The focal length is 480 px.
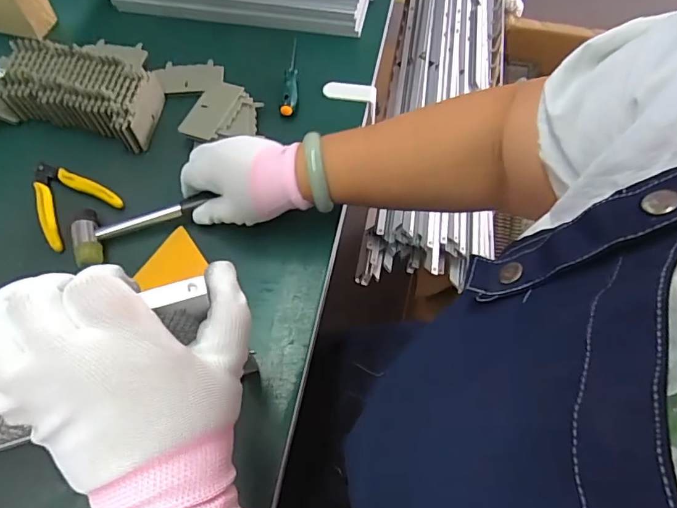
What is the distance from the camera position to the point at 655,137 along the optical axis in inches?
9.09

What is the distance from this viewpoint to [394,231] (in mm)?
630

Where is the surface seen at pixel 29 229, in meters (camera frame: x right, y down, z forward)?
(-0.317, -0.025, 0.493)

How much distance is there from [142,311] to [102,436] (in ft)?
0.174

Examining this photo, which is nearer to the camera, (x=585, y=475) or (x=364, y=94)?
(x=585, y=475)

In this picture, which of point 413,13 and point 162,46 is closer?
point 162,46

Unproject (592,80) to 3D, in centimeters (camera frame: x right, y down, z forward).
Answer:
(14.5, -9.9, 27.9)

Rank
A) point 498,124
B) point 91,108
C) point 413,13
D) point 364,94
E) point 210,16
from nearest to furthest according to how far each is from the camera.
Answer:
point 498,124 < point 91,108 < point 364,94 < point 210,16 < point 413,13

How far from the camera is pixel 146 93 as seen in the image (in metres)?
0.533

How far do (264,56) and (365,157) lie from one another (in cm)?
37.0

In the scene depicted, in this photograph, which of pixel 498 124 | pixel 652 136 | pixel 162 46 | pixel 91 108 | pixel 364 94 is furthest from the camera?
pixel 162 46

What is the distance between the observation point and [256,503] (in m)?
0.388

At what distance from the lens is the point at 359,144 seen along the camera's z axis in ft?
1.349

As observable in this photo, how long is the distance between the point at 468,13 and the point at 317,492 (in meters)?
0.774

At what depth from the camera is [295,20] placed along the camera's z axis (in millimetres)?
611

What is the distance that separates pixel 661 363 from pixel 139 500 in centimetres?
21.1

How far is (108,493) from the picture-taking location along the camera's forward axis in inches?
8.24

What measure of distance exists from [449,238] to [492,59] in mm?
435

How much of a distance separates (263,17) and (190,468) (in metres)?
0.567

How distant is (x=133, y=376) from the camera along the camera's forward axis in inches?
7.85

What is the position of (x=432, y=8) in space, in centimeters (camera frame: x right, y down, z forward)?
(15.9, -41.3, 81.9)

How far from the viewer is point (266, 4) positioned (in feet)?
1.976
